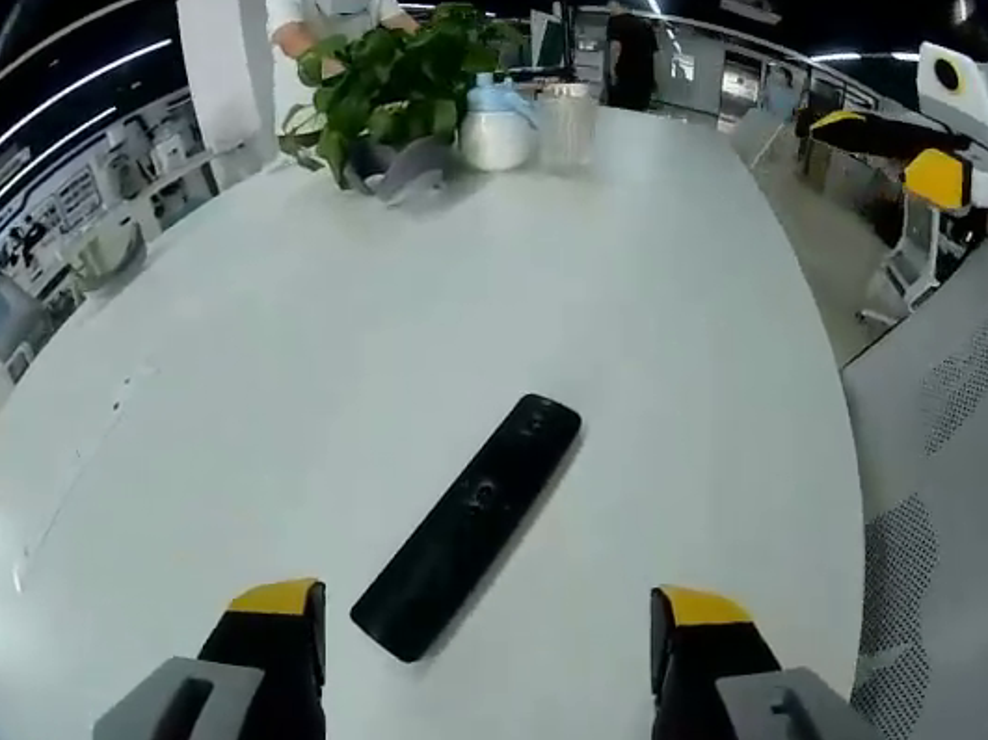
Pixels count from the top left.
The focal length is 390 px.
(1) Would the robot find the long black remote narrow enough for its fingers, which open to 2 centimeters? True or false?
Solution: False
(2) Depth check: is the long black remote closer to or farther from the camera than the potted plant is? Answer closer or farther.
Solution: Closer
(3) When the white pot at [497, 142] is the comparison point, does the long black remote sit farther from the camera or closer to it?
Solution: Closer
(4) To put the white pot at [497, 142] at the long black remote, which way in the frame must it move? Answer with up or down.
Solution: Down
